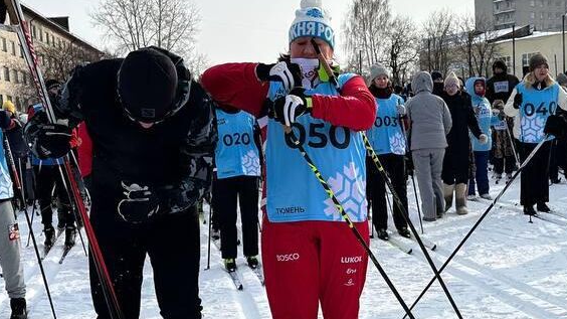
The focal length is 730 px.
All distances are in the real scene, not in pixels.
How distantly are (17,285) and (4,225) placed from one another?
0.53 meters

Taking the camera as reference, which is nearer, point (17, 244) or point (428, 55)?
point (17, 244)

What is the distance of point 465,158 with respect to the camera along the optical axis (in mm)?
11164

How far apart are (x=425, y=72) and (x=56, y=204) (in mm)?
6400

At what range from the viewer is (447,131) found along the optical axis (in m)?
10.7

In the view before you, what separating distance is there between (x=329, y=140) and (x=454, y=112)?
8.00 m

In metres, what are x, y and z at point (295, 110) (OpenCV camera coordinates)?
(0.06, -0.21, 3.15)

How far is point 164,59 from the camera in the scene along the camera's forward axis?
3.04 meters

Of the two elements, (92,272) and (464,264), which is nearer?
(92,272)

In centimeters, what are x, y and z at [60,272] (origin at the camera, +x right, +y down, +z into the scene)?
(-260, 135, 897)

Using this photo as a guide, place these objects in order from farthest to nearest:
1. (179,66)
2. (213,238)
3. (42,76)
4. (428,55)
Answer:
(428,55) → (213,238) → (42,76) → (179,66)

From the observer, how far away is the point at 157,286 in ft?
10.7

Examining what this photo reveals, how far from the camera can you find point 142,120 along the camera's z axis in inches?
119

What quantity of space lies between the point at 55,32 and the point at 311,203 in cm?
7451

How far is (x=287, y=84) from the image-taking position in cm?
335

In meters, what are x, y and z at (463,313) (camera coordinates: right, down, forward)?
(1.38, 1.17, 5.41)

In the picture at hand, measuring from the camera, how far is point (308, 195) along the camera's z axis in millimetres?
3431

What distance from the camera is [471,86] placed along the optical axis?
1261cm

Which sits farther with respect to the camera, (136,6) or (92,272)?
(136,6)

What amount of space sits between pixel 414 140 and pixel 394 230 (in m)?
1.34

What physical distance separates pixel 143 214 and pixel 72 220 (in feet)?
25.8

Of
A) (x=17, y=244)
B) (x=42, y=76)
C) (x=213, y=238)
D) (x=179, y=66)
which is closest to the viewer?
(x=179, y=66)

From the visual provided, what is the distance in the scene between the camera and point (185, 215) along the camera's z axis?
3299 millimetres
